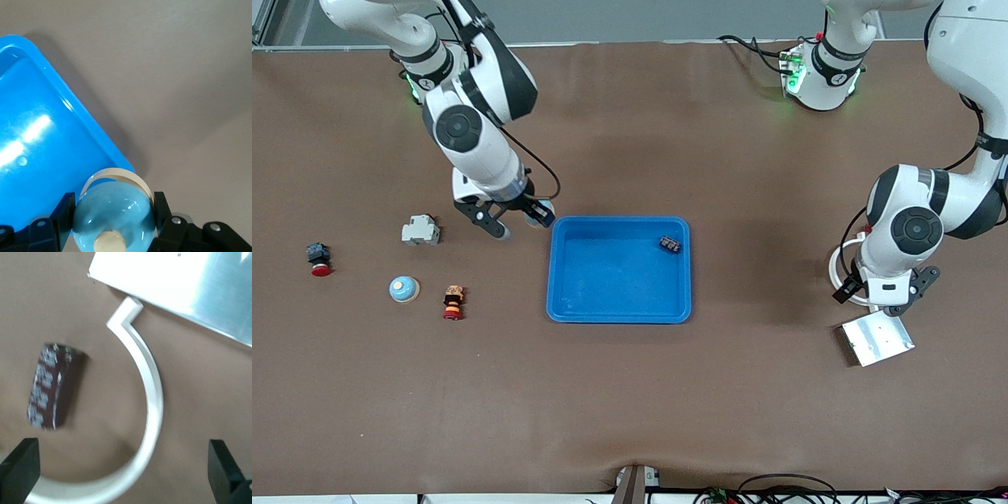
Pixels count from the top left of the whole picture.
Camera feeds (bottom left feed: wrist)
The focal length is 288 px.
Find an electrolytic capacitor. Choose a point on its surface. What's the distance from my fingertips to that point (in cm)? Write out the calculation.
Where the fingertips would meet: at (123, 455), depth ≈ 16.4 cm
Electrolytic capacitor: at (54, 386), depth ≈ 21.2 cm
Ahead = object depth − fingertip depth = 21.2 − 16.4 = 4.8 cm
Right of the fingertips ≈ -5.4 cm
Down from the fingertips ≈ -3.2 cm
Straight-line distance = √(ahead² + right² + down²) = √(4.8² + (-5.4)² + (-3.2)²) = 7.9 cm
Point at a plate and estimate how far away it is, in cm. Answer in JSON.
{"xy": [221, 262], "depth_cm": 17.1}
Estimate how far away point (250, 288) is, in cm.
16.9
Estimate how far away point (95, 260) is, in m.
0.19
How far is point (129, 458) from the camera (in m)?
0.23
